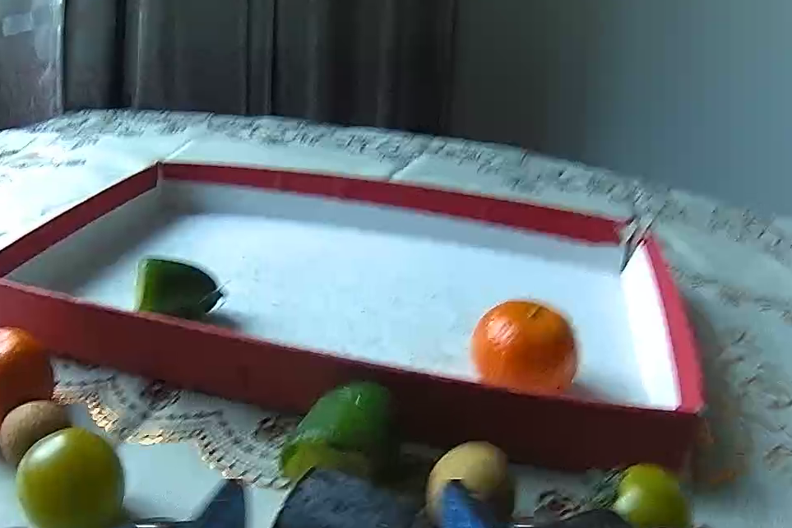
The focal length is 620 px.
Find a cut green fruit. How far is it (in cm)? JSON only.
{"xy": [169, 286], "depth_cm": 25.9}
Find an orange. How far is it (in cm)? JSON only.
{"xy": [0, 372], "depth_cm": 19.8}
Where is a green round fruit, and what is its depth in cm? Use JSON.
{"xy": [68, 479], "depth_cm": 16.2}
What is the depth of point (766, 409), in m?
0.24
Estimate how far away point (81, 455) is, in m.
0.17
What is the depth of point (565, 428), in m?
0.20
